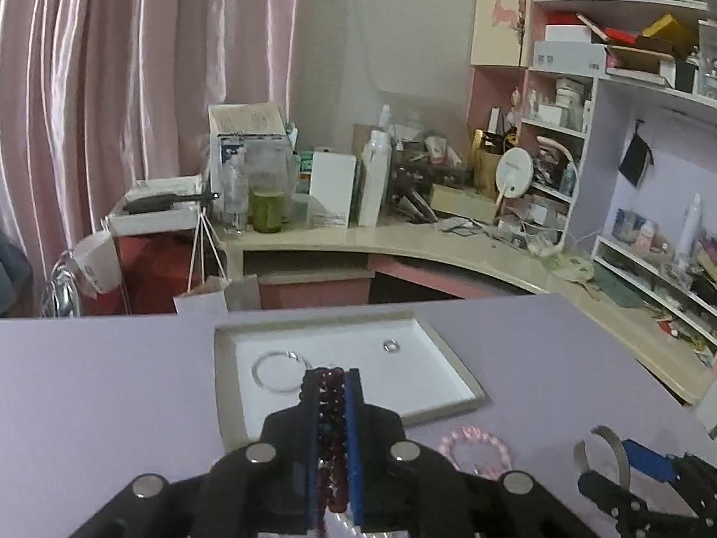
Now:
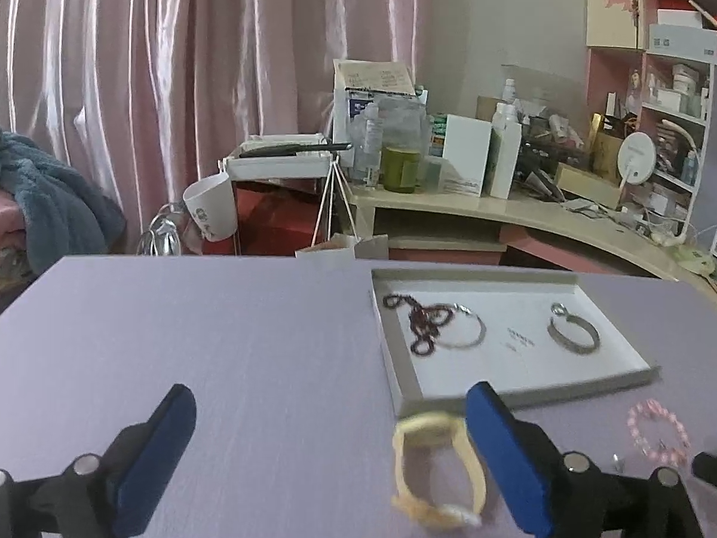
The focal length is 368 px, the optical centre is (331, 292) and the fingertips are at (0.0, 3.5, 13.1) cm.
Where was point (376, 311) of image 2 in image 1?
[212, 367]
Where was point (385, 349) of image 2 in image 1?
[216, 403]
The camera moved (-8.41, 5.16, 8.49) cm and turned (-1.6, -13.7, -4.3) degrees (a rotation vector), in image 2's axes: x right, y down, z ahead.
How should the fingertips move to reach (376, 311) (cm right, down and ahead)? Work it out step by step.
Same point in image 1: (212, 367)
Lens distortion: too large to triangulate
Estimated depth ≈ 34.5 cm
Right of the camera = (x - centre x) × depth / focal length = (376 - 331) × 34.5 / 368 = 4.2 cm
Down from the camera = (y - centre y) × depth / focal length = (311 - 292) × 34.5 / 368 = 1.8 cm
From the fingertips = (right, down, depth) - fingertips = (4.2, 1.8, 34.5) - (0.0, 3.5, 13.1) = (4.2, -1.7, 21.4) cm
Between the fingers? no
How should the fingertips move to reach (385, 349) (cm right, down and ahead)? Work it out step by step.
Same point in image 1: (216, 403)
Lens distortion: too large to triangulate
Estimated depth ≈ 30.3 cm
Right of the camera = (x - centre x) × depth / focal length = (385 - 331) × 30.3 / 368 = 4.4 cm
Down from the camera = (y - centre y) × depth / focal length = (349 - 292) × 30.3 / 368 = 4.7 cm
From the fingertips = (right, down, depth) - fingertips = (4.4, 4.7, 30.3) - (0.0, 3.5, 13.1) = (4.4, 1.2, 17.2) cm
Between the fingers? no
